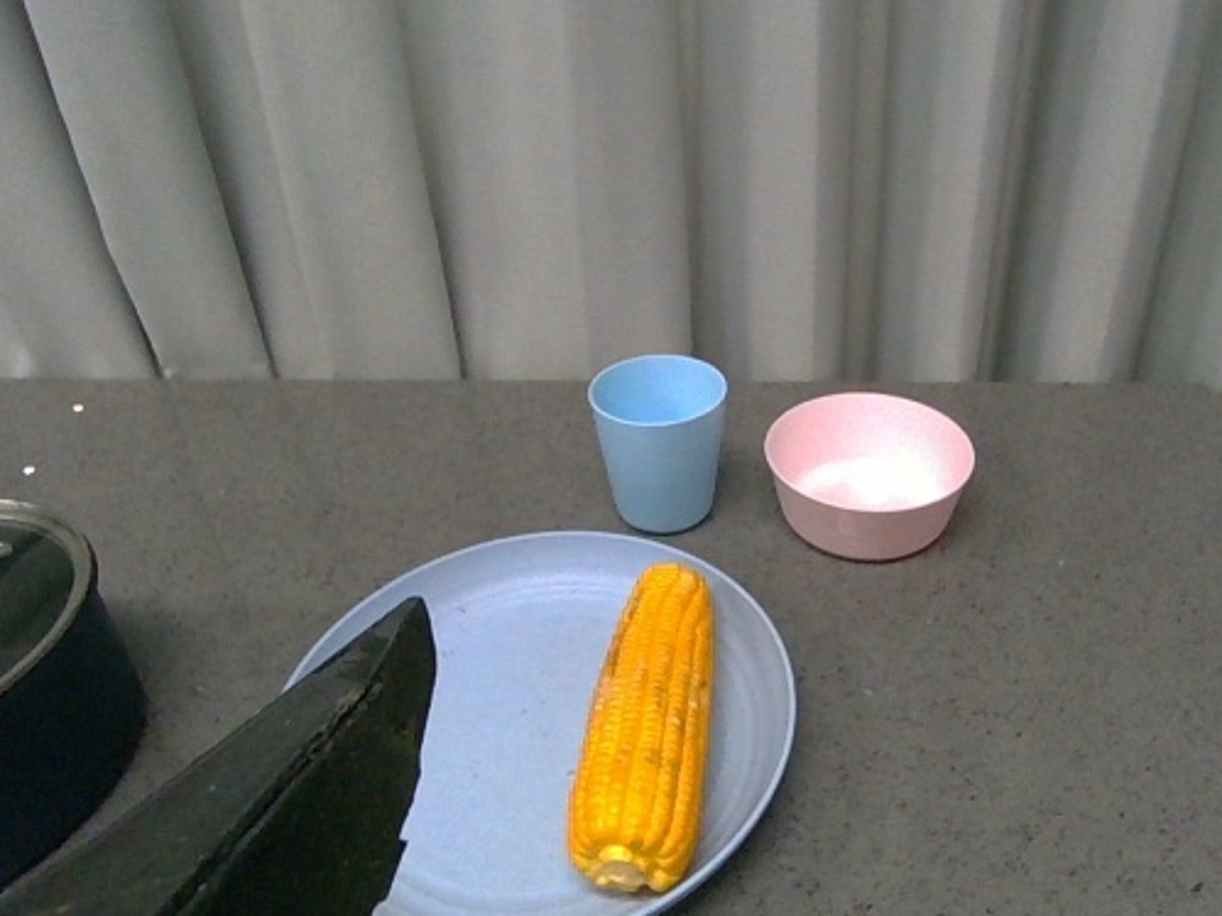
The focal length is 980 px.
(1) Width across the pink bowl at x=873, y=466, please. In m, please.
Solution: 0.114 metres.
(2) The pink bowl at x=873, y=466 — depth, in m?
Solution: 0.608 metres.
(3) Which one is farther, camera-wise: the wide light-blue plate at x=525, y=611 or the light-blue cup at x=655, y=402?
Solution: The light-blue cup.
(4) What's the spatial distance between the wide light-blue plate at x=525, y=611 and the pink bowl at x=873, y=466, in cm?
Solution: 23.2 centimetres.
